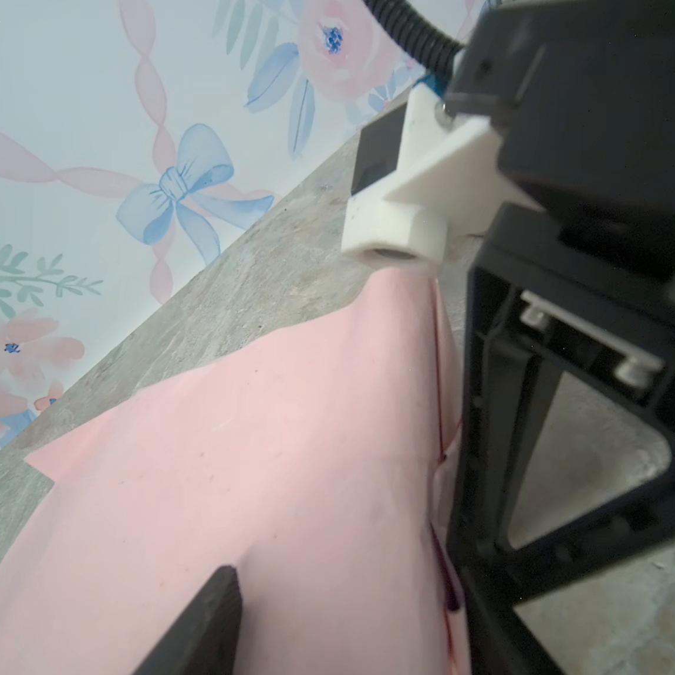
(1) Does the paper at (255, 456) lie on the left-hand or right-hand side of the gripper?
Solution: Left.
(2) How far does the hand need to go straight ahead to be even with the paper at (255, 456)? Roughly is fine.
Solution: ~3 cm.
